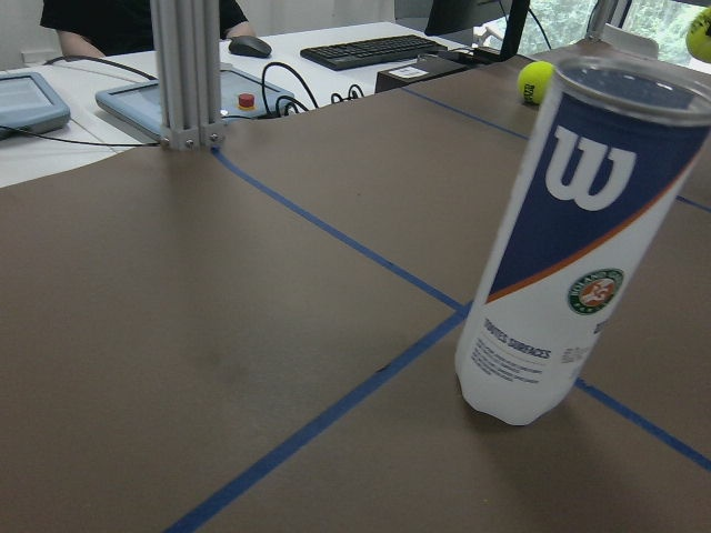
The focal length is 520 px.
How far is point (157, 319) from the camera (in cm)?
36.7
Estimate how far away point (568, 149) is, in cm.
22.7
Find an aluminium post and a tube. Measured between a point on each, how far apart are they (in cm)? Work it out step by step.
Aluminium post: pixel (187, 73), depth ~ 54.7 cm
Tube: pixel (567, 245), depth ~ 24.5 cm
Gap in the image plane ~ 34.1 cm
Depth gap = 54.7 - 24.5 = 30.2 cm
Distance = sqrt(gap in the image plane**2 + depth gap**2) = sqrt(34.1**2 + 30.2**2) = 45.6 cm
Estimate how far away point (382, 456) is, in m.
0.297
